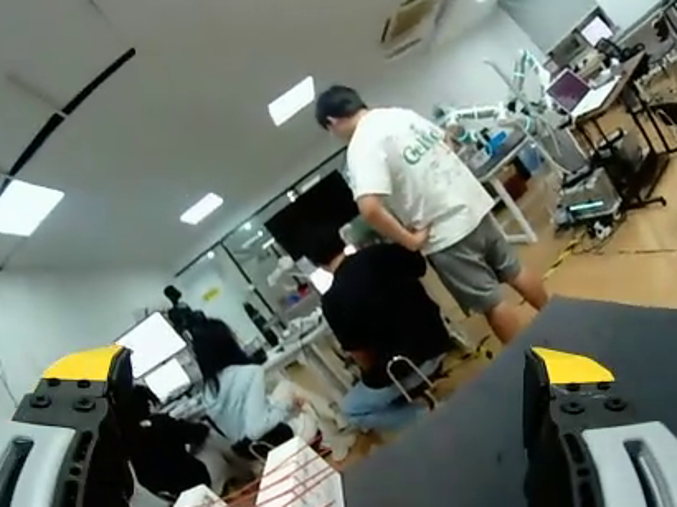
1. Tell me how far into the scene the point at (189, 416) sits, measured from the camera.
6.3 feet
2. I want the one farther from the camera, the point at (583, 289) or the point at (170, 127).
the point at (170, 127)
3. Say which is nearer to the lens: the point at (473, 393) or the point at (496, 161).
the point at (473, 393)
4. What's the as-the-crow-flies distance from the point at (189, 416) to the point at (491, 294)?
6.3 feet
5. I'd like the distance from the camera to the point at (491, 294).
4.5 feet
6. Please tell me the depth of the point at (327, 43) as seen from the camera.
9.4 feet
7. What is the direct line distance between the point at (583, 289) and the point at (473, 393)?
5.4 feet
